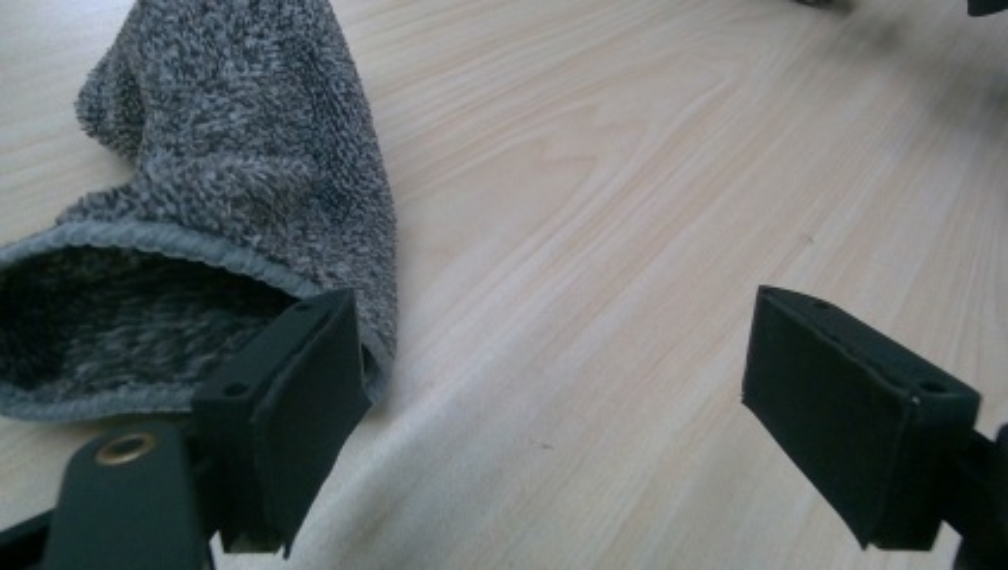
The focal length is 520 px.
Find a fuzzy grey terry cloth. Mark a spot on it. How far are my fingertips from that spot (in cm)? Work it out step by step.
Where the fingertips would meet: pixel (548, 319), depth ≈ 11.4 cm
Fuzzy grey terry cloth: pixel (246, 224), depth ≈ 10.4 cm
Forward = object depth - fingertip depth = 10.4 - 11.4 = -1.0 cm
Right of the fingertips ≈ -6.2 cm
Down from the fingertips ≈ -2.0 cm
Total distance = √(forward² + right² + down²) = √((-1.0)² + (-6.2)² + (-2.0)²) = 6.6 cm
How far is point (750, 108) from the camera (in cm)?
26.4
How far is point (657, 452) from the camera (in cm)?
15.1
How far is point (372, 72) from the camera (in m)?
0.228
